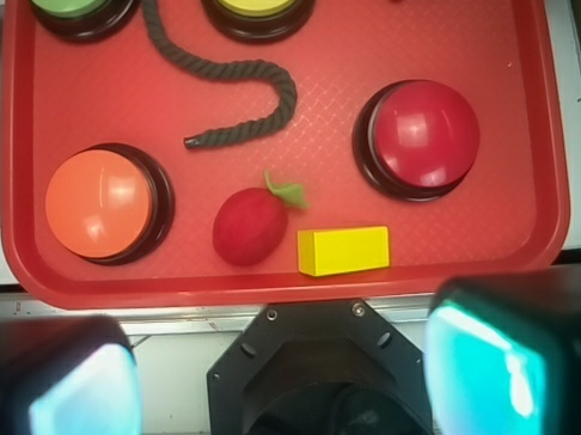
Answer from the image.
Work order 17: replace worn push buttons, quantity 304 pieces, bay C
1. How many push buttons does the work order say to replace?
304 pieces
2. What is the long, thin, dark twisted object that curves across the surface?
It is a piece of dark rope.
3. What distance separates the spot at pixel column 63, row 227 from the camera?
244 millimetres
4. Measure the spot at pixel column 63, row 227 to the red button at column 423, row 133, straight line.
239 millimetres
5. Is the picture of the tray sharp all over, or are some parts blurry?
The tray is fairly clear, but the gripper parts at the bottom corners are blurry.
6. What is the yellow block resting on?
a red tray
